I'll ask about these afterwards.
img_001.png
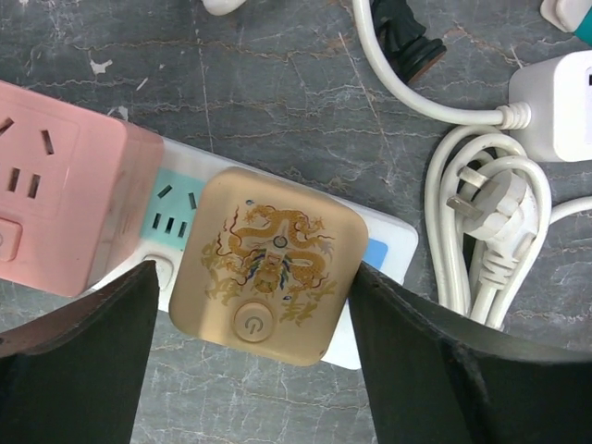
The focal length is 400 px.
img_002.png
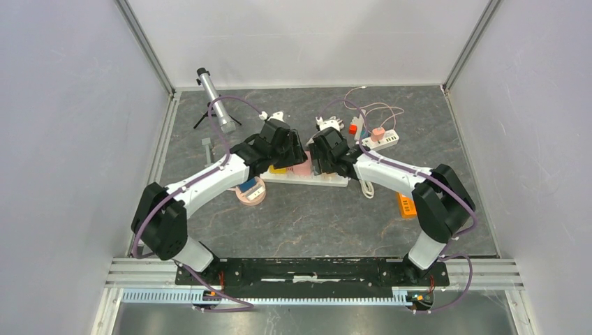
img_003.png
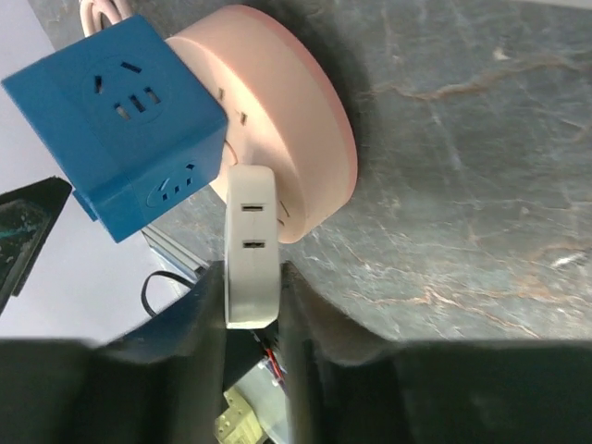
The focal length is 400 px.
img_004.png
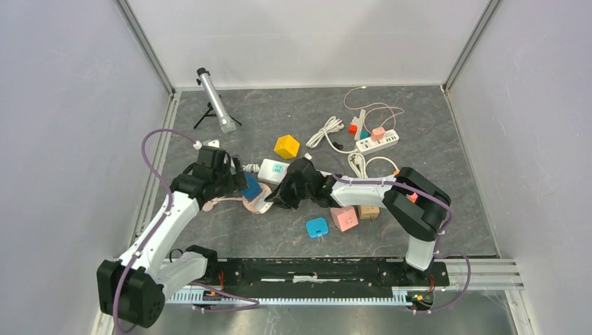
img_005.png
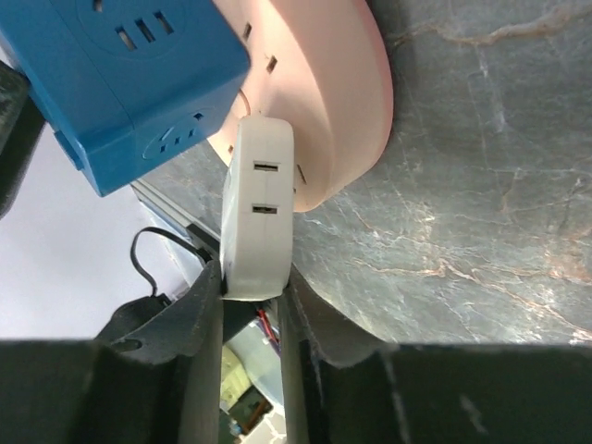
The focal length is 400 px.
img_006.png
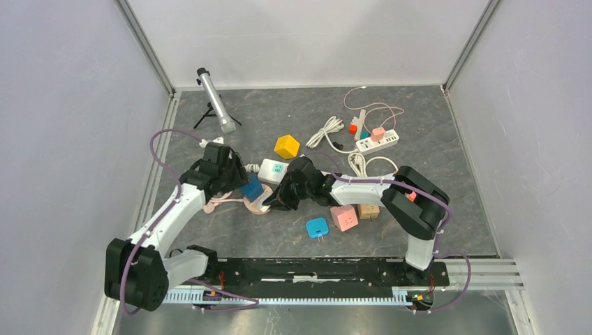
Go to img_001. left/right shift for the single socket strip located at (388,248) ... 0.063 m to the right
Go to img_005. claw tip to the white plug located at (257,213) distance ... 0.034 m
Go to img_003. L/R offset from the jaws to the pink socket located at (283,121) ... 0.010 m to the right
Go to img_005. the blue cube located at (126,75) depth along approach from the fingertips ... 0.029 m
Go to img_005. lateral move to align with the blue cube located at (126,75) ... 0.038 m to the left
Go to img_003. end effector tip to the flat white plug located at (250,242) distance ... 0.024 m
